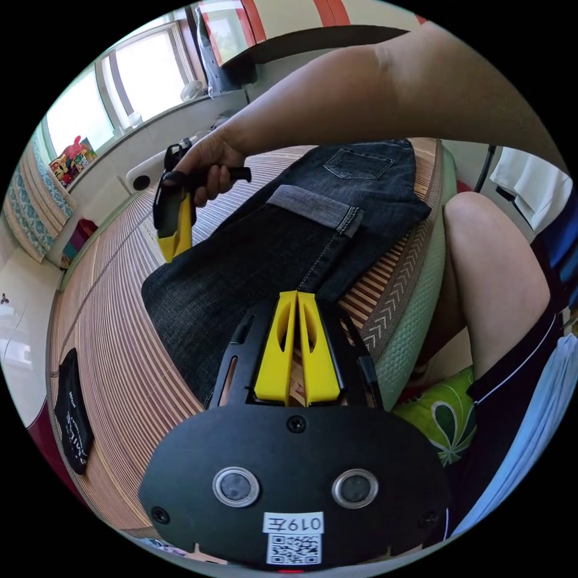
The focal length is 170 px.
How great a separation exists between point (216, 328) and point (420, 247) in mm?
382

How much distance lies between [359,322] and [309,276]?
99mm

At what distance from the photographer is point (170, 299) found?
24.1cm

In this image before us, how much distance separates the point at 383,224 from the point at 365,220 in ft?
0.115

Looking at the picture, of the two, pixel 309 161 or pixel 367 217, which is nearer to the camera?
pixel 367 217

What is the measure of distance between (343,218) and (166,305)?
33.6 centimetres

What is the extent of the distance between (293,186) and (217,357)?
351 mm

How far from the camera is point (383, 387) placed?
0.651 feet

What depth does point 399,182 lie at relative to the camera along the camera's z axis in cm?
32.3

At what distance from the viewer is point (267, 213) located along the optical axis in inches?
12.53

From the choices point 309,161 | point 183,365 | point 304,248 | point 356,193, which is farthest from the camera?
point 309,161

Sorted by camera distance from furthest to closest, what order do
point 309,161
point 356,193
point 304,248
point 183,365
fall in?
1. point 309,161
2. point 356,193
3. point 304,248
4. point 183,365

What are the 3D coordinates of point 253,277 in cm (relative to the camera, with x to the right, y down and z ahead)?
(-6.1, -2.1, 25.4)

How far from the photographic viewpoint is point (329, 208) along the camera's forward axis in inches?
11.16

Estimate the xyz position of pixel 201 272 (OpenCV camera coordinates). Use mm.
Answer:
(-157, -33, 265)

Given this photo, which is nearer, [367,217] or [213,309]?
[213,309]

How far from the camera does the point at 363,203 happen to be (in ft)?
1.040

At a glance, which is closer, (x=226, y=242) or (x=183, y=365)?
(x=183, y=365)

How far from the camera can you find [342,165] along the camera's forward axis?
40.3 cm

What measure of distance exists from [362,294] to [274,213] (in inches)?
8.88

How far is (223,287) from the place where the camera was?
24.9 centimetres

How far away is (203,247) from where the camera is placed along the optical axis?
28.6 cm

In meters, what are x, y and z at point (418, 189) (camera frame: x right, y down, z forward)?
(0.339, -0.276, 0.332)
